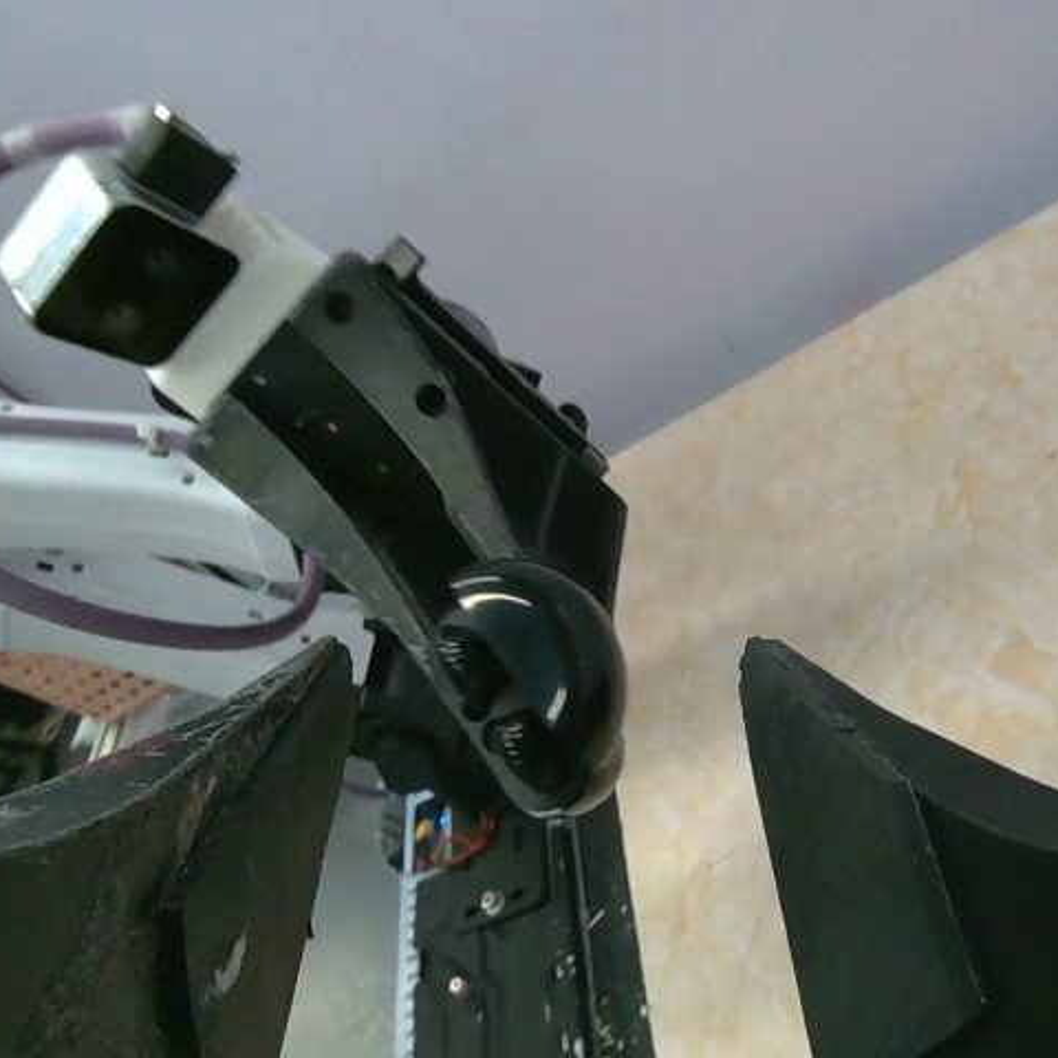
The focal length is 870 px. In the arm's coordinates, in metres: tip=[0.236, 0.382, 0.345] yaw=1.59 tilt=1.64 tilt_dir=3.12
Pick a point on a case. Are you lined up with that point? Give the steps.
Case: pixel (534, 682)
Spot straight below the gripper: (565, 665)
Error right in the picture ≈ -0.007 m
Error up in the picture ≈ -0.001 m
Picture right, in the arm's axes = (cos(yaw), sin(yaw)) = (cos(1.59), sin(1.59)) = (-0.019, 1.000)
Picture up, in the arm's axes = (-sin(yaw), cos(yaw)) = (-1.000, -0.019)
Move = error right × picture right + error up × picture up = -0.007 × (-0.019, 1.000) + (-0.001) × (-1.000, -0.019) = (0.001, -0.007) m
New position = tip + move = (0.236, 0.382) + (0.001, -0.007) = (0.237, 0.375) m
Distance to move = √(0.001² + (-0.007)²) = 0.007 m
Lined up (within 0.02 m)? 0.007 < 0.02, so yes
